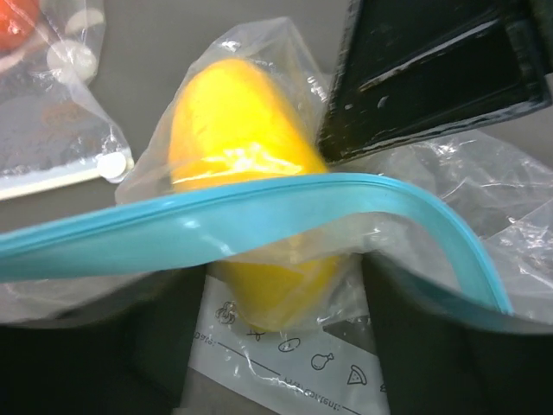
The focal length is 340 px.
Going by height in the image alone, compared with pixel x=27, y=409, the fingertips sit higher.
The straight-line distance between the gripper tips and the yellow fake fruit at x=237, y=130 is 5.6 centimetres.
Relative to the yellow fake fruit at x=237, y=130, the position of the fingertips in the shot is lower.
